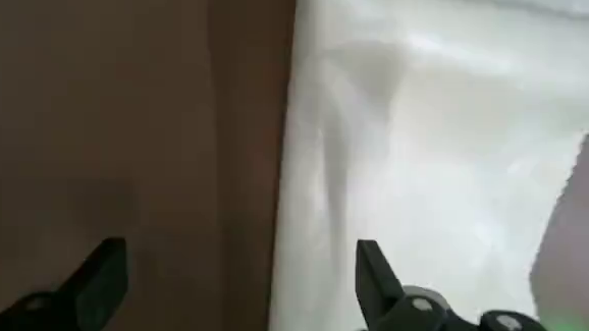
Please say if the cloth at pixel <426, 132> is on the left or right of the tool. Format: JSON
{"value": "right"}
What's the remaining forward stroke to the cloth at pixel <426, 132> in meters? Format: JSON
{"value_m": 0.042}
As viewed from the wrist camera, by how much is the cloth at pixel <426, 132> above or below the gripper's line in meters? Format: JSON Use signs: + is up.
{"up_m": 0.038}
